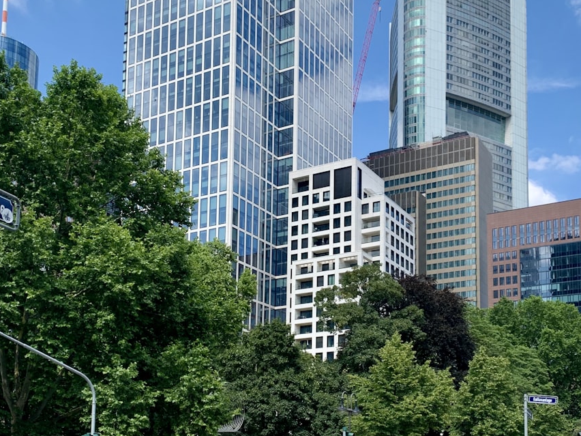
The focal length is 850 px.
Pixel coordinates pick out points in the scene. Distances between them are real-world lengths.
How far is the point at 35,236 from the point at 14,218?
23564mm

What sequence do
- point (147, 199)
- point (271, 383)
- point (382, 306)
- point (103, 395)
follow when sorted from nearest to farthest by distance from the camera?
point (103, 395) → point (147, 199) → point (271, 383) → point (382, 306)

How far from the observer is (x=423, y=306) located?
243ft

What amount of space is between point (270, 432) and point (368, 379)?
26.1 ft

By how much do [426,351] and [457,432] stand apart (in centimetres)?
1048

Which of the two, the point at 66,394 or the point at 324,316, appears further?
the point at 324,316

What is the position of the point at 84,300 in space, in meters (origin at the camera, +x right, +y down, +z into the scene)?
(-8.57, 3.43, 35.34)

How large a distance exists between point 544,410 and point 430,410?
47.1 ft

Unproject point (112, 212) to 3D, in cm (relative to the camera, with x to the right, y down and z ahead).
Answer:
(-894, -27, 4266)

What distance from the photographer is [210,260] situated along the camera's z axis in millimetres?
53555

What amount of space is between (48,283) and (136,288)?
3.63m

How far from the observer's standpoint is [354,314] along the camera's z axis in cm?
7158

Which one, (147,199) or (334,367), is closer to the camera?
(147,199)

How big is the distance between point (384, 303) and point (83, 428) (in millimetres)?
37666

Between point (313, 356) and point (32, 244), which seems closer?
point (32, 244)

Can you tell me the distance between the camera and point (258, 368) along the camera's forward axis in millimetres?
63771

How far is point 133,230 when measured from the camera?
40.4 meters

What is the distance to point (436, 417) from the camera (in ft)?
191

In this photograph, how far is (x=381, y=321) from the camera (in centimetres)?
7048

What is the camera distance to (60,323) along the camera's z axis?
34.7 meters

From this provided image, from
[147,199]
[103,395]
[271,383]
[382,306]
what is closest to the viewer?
[103,395]

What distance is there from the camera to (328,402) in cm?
6234

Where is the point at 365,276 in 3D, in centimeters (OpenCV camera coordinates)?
(666, 519, 7560)
